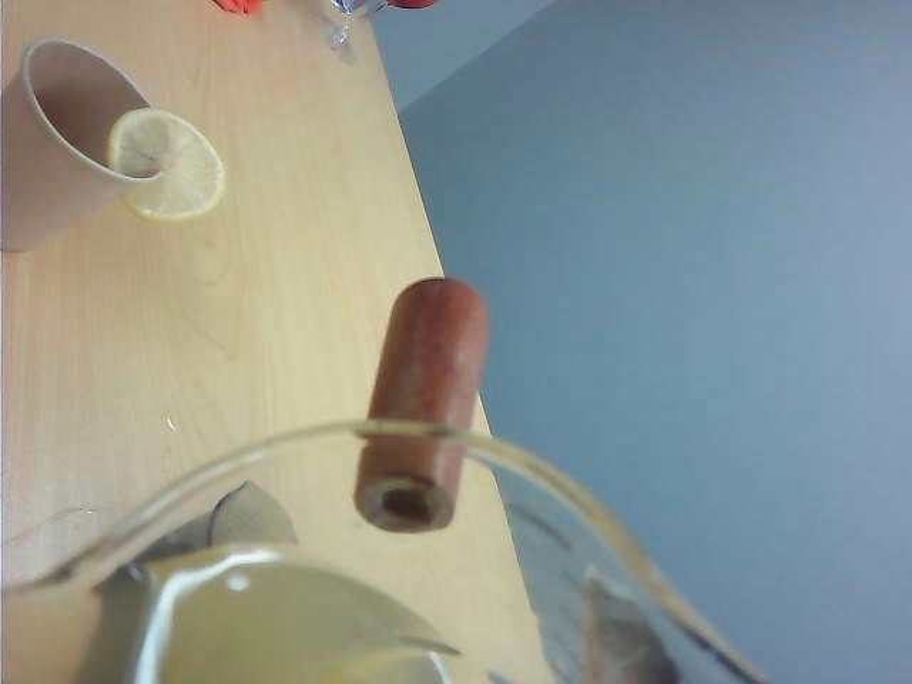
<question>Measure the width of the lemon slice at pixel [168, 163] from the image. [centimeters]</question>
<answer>About 5.7 cm.</answer>
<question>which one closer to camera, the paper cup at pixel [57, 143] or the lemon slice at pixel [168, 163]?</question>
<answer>It looks like the paper cup is nearer.</answer>
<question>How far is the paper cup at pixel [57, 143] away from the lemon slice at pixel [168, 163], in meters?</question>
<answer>Best guess: 0.056 m.</answer>
